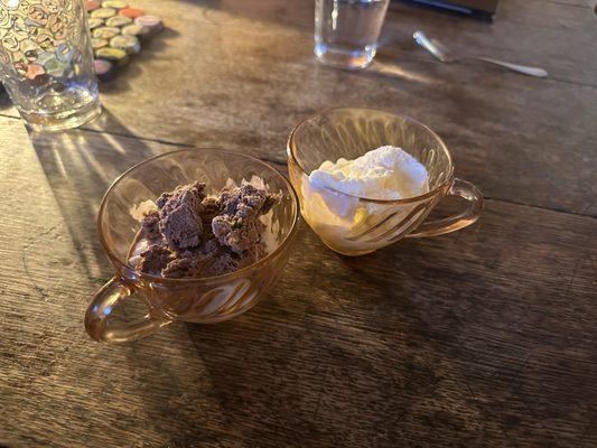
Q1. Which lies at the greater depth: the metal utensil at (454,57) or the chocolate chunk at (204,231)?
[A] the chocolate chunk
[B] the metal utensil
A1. [B]

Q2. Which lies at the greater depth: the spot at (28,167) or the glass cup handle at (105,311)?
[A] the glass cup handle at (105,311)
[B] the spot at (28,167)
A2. [B]

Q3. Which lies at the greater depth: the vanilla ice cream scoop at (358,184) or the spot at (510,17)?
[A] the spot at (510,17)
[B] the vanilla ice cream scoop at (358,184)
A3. [A]

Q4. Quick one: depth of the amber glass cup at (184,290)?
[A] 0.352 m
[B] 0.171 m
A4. [A]

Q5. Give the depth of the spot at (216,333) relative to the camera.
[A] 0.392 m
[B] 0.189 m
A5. [A]

